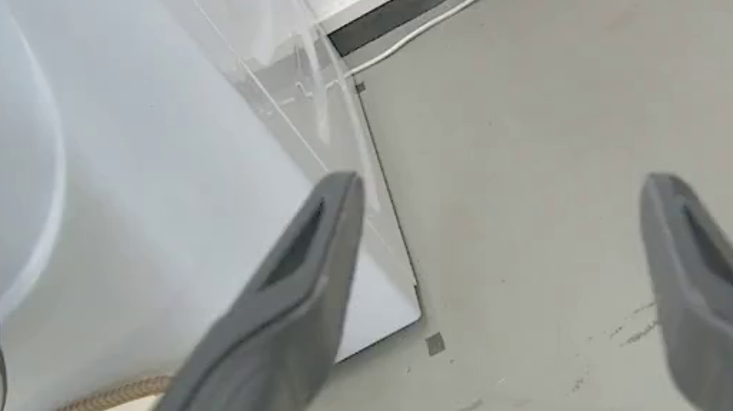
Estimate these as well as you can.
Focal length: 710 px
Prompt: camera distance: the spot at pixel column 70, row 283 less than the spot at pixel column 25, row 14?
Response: no

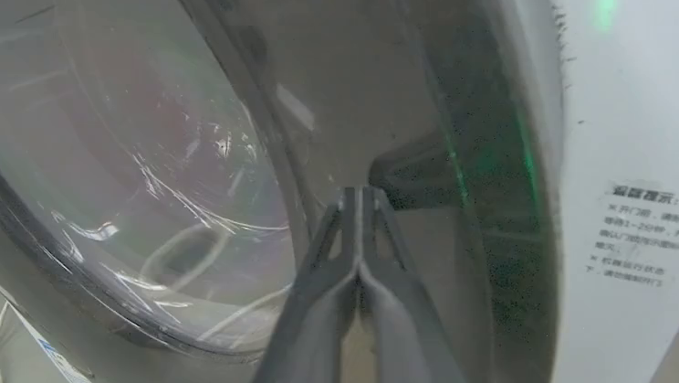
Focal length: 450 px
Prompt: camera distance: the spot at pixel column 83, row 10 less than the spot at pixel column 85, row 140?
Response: yes

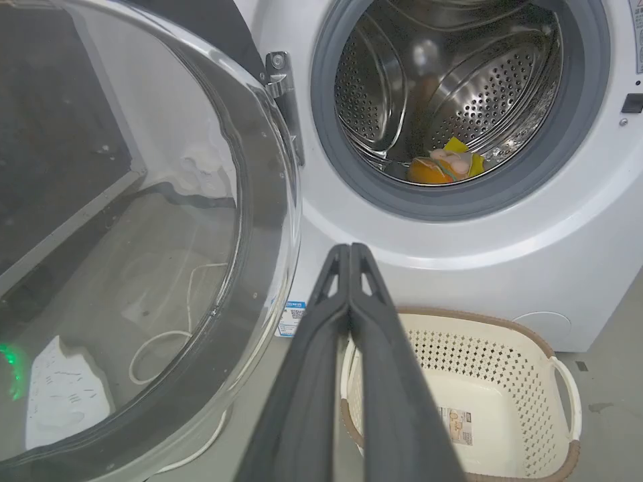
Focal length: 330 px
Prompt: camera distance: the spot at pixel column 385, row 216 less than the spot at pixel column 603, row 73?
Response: no

